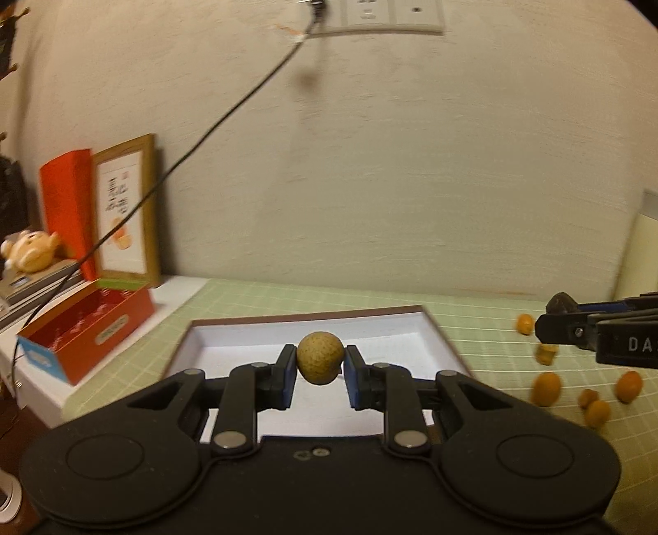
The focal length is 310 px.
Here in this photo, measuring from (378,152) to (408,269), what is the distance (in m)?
0.223

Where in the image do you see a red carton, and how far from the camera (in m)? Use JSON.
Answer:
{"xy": [86, 329], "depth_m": 0.346}

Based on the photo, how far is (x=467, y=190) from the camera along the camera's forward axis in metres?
0.481

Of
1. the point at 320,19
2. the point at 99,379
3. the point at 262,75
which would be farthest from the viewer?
the point at 262,75

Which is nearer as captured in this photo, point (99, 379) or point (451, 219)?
point (99, 379)

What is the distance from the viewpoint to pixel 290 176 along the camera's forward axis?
0.548 meters

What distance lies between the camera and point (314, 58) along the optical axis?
1.473ft

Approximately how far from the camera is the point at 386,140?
48.4 cm

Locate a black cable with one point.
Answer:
[173,165]

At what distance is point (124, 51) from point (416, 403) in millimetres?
934

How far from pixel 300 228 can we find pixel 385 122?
255 millimetres

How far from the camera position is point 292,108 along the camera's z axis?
0.496 m

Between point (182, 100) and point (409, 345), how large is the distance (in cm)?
65.0

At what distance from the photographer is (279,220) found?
1.930ft

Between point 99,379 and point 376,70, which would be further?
point 376,70

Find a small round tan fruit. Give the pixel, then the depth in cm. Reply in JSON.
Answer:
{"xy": [320, 358], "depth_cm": 13.6}

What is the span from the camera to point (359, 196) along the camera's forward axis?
0.534 m

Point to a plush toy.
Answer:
(29, 251)

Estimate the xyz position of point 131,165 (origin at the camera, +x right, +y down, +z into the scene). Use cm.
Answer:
(-43.9, -25.9, 56.6)

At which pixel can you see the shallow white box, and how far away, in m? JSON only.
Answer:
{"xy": [230, 329], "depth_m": 0.408}

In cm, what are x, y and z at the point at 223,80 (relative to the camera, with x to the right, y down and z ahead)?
(-19.9, -39.7, 49.7)

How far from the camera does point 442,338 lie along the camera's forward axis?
0.352 m
